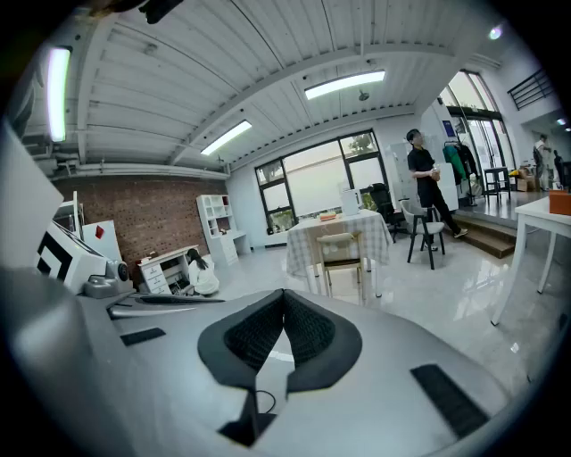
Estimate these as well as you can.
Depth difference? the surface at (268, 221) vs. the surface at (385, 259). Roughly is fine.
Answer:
11 feet.
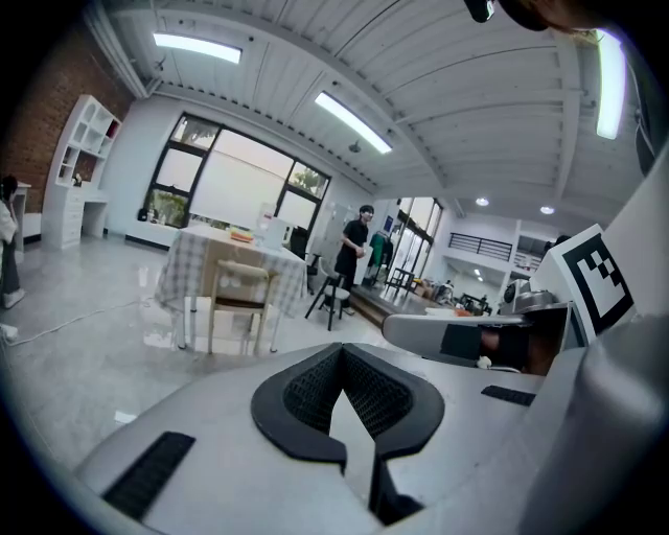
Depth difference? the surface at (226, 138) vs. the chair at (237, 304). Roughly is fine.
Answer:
4 feet.
